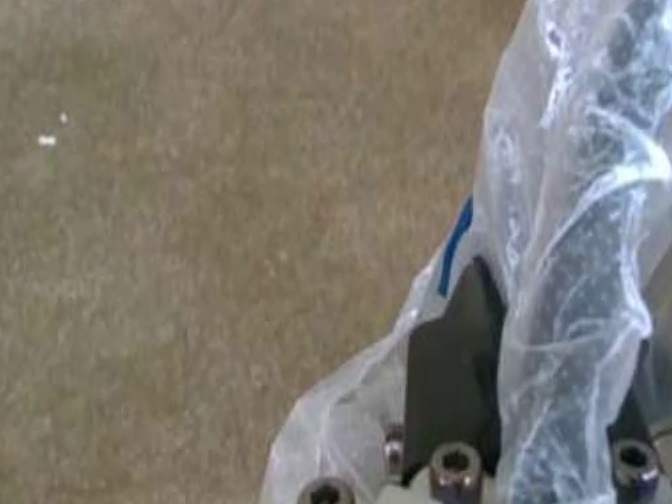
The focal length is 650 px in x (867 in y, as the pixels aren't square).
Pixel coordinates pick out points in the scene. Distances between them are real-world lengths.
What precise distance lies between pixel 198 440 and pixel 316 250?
14.1 cm

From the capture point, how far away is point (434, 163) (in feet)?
1.83

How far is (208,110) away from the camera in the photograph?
56.4cm

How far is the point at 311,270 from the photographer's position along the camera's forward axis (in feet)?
1.61

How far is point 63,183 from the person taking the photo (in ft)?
1.68

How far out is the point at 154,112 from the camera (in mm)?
556

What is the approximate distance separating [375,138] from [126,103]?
0.20m

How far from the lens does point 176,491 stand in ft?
1.33

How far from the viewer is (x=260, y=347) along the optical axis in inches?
17.99

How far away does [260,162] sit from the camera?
541 millimetres

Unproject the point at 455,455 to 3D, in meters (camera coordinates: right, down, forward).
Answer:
(0.019, 0.024, 0.101)

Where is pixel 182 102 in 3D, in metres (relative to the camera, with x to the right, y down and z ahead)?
(-0.123, -0.091, 0.564)

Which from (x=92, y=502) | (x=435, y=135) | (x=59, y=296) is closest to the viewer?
(x=92, y=502)

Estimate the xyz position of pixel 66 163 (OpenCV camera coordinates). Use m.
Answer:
(-0.197, -0.048, 0.523)

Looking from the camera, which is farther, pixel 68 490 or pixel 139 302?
pixel 139 302

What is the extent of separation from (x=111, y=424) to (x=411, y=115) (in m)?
0.31

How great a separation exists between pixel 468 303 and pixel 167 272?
0.38 m

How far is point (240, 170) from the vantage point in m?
0.53

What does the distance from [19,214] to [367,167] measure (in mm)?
254

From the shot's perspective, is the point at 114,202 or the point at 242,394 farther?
the point at 114,202

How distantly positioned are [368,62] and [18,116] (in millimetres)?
285

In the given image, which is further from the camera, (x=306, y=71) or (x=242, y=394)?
(x=306, y=71)

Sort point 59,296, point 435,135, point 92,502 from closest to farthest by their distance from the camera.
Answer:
point 92,502
point 59,296
point 435,135
